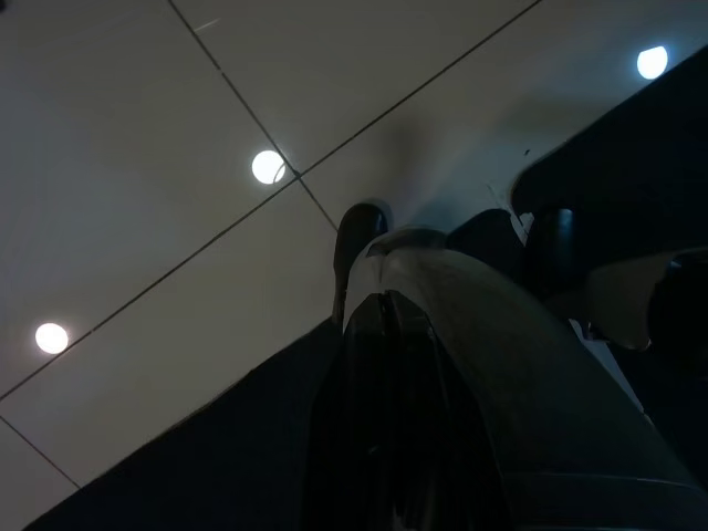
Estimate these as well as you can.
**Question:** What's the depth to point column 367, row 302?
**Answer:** about 10.2 cm

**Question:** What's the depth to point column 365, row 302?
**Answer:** about 10.3 cm

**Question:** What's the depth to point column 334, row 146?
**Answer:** about 63.5 cm

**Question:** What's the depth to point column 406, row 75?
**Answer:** about 63.1 cm

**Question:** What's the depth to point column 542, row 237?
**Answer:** about 66.5 cm

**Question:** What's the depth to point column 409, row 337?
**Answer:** about 8.6 cm

